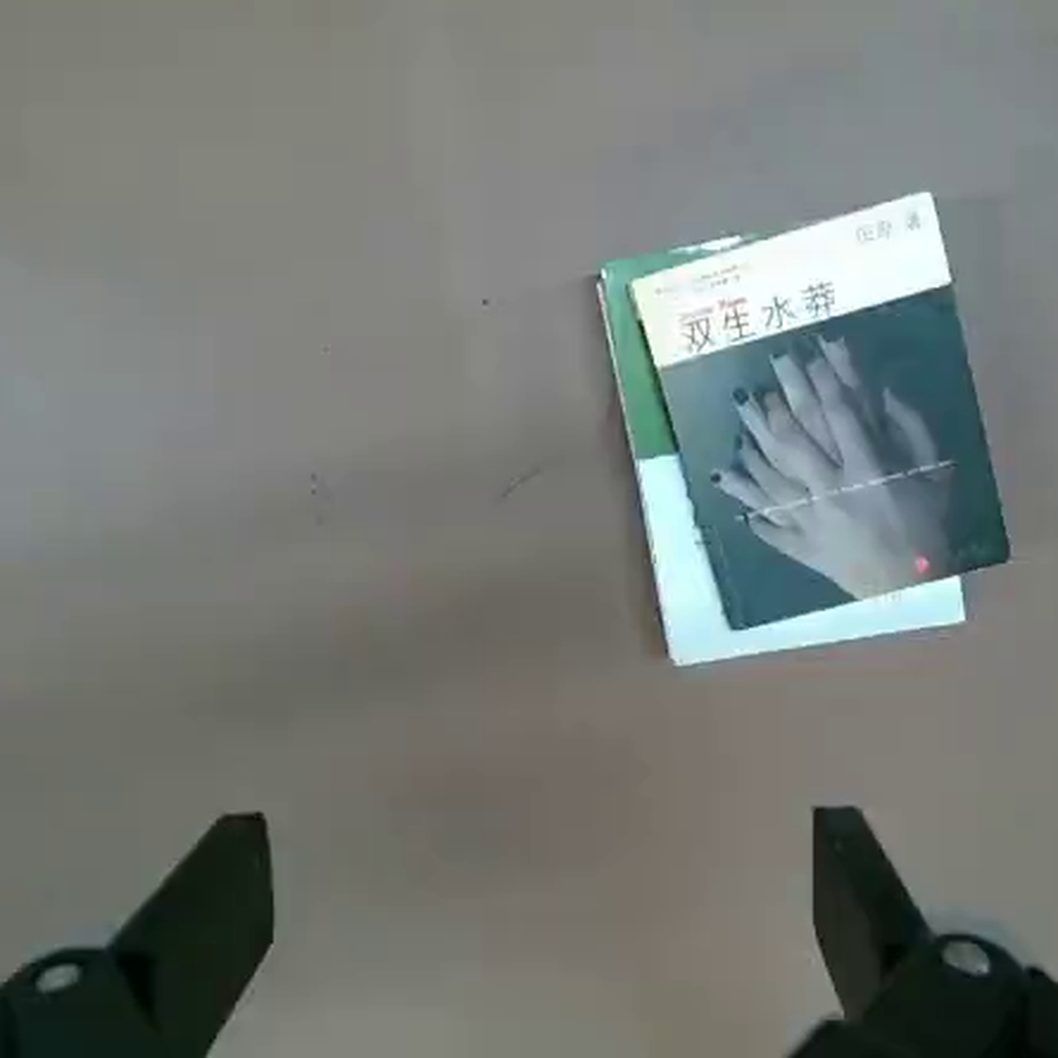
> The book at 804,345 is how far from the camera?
about 50.3 cm
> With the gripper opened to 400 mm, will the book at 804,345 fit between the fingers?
yes
